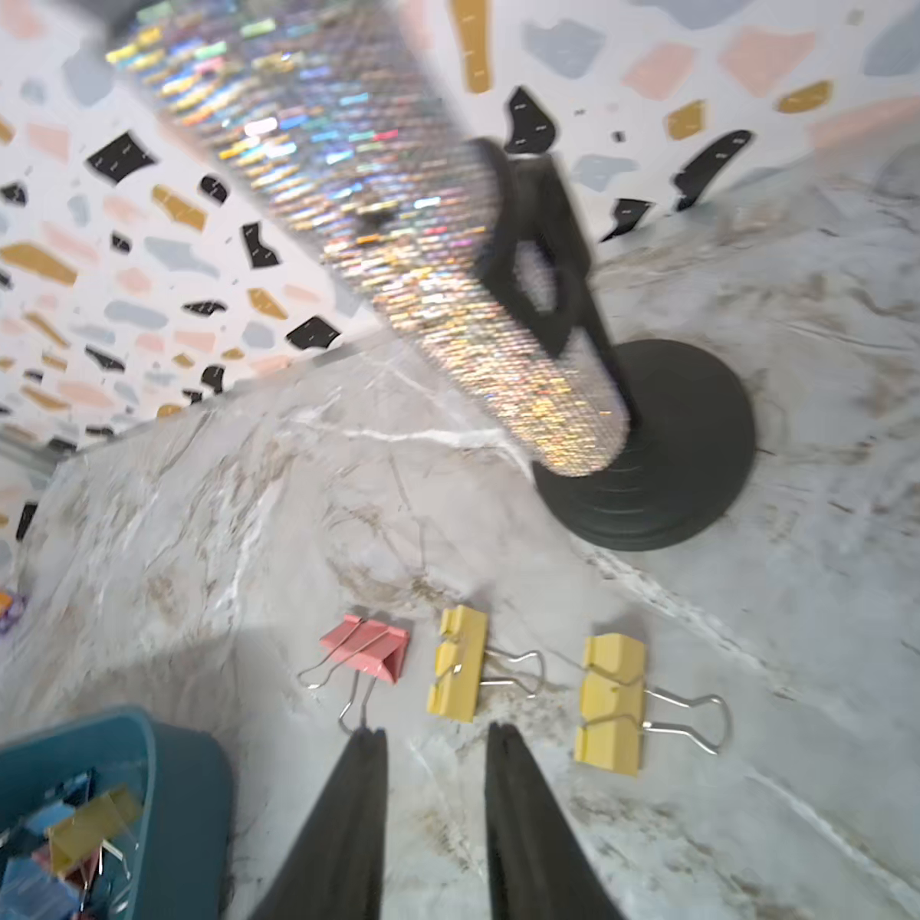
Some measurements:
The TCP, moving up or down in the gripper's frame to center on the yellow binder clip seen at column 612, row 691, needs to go 91 mm down.
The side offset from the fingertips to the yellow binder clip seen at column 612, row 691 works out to 73 mm right.
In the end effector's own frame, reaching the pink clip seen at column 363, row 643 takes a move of 45 mm left, 137 mm down and 161 mm forward.
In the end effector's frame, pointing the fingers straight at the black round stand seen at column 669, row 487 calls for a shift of 108 mm right and 33 mm down.
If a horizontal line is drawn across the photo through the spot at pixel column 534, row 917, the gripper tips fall above it.
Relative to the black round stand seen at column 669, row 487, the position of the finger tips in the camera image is lower.
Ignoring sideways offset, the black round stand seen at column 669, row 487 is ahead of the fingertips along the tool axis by 150 mm.
